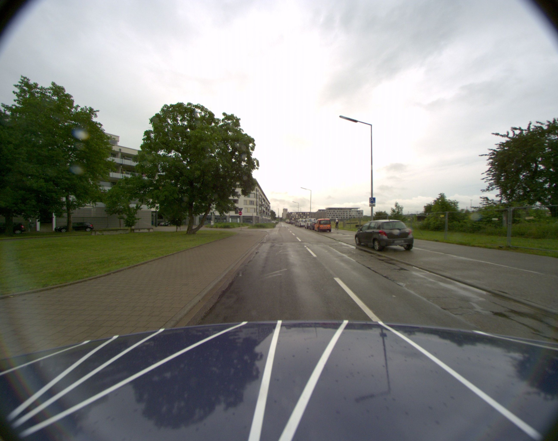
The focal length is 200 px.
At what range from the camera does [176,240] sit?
48.0 ft

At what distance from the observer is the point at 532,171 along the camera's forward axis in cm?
2033

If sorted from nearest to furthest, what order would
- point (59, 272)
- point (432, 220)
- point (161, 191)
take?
point (59, 272), point (161, 191), point (432, 220)

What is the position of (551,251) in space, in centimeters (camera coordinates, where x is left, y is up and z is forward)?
(-1218, -131, 879)

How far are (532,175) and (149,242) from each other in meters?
37.4

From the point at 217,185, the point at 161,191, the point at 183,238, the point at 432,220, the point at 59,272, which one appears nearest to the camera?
the point at 59,272

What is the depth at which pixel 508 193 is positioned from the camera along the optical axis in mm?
21192

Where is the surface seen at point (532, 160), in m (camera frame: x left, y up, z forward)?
(-24.56, 6.07, 19.07)

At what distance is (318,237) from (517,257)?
12.5 metres

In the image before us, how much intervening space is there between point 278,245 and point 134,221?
883 inches

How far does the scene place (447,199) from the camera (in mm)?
22836

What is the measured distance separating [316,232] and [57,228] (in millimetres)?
35987

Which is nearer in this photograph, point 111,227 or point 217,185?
point 217,185

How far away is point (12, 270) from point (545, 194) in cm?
3567

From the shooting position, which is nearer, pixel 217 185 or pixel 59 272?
pixel 59 272

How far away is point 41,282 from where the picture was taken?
16.0 feet

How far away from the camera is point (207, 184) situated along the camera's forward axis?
682 inches

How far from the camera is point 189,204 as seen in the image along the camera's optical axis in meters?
19.3

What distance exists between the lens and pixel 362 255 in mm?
9474

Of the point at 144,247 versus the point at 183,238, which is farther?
the point at 183,238

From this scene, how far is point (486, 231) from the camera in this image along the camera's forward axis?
17.0 meters

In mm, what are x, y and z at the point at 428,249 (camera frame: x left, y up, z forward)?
(-7842, -1423, 10375)

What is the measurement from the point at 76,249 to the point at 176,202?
933 centimetres
